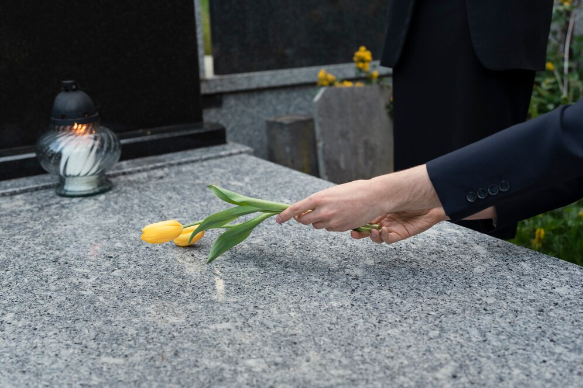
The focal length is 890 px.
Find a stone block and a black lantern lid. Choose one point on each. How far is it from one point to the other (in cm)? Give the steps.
Stone block: pixel (352, 133), depth ≈ 256.3 cm
Black lantern lid: pixel (72, 106), depth ≈ 155.9 cm
Gap in the image plane ≈ 56.1 cm
Depth gap = 256.3 - 155.9 = 100.4 cm
Distance = √(gap in the image plane² + depth gap²) = √(56.1² + 100.4²) = 115.0 cm
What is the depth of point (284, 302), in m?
1.146
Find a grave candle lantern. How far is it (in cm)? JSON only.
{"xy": [78, 145], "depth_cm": 158.4}
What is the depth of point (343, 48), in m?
2.802
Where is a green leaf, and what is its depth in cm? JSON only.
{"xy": [246, 200], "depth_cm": 123.2}
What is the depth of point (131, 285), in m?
1.209
